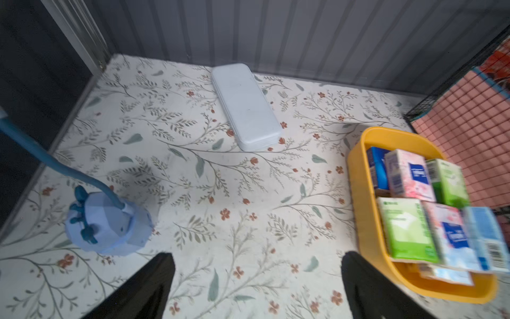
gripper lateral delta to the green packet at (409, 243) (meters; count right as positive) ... 0.190
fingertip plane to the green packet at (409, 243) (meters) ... 0.089
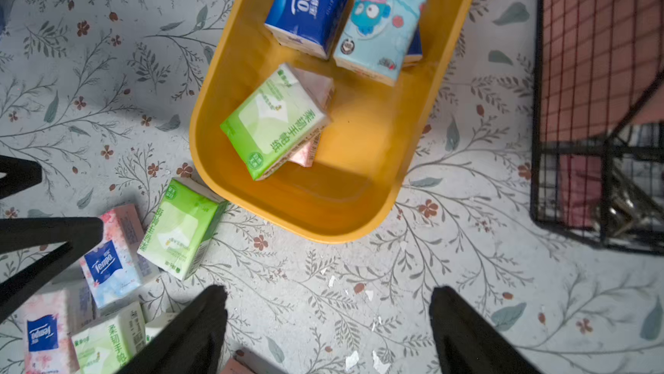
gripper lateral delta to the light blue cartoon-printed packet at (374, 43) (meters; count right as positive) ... 0.030
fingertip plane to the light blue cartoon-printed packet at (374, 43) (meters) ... 0.143
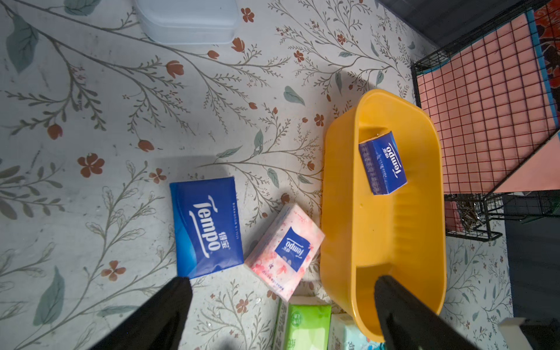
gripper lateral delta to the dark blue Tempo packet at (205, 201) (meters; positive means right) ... -0.061
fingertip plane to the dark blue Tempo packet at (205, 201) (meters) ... 0.073
